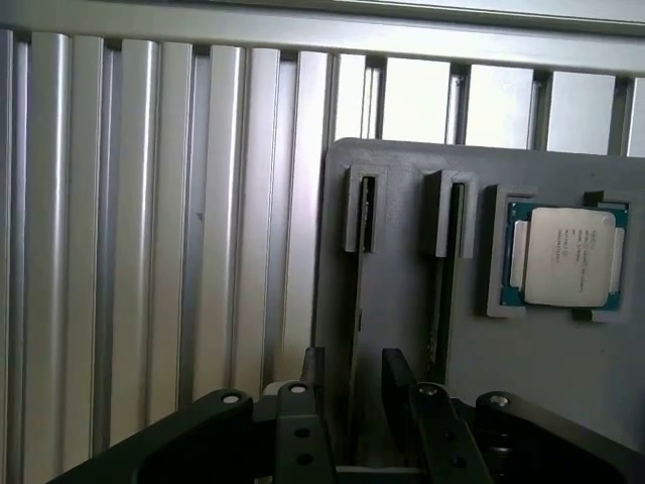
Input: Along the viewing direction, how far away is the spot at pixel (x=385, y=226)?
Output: roughly 18.1 cm
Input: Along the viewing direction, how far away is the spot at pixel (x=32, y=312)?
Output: roughly 18.5 cm
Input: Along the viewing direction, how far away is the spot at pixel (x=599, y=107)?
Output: roughly 18.6 cm
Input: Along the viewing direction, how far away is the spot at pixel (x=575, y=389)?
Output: roughly 18.6 cm
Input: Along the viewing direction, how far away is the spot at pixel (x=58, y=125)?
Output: roughly 18.2 cm
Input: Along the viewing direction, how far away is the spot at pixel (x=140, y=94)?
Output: roughly 18.2 cm
